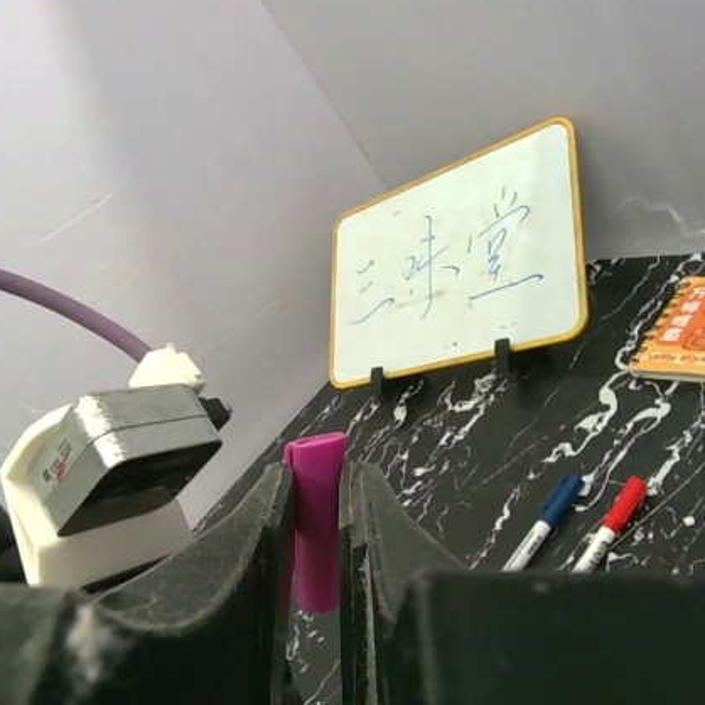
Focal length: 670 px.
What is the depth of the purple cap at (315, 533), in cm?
15.4
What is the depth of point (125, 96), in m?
0.689
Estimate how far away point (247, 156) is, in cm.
76.3
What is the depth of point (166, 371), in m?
0.217
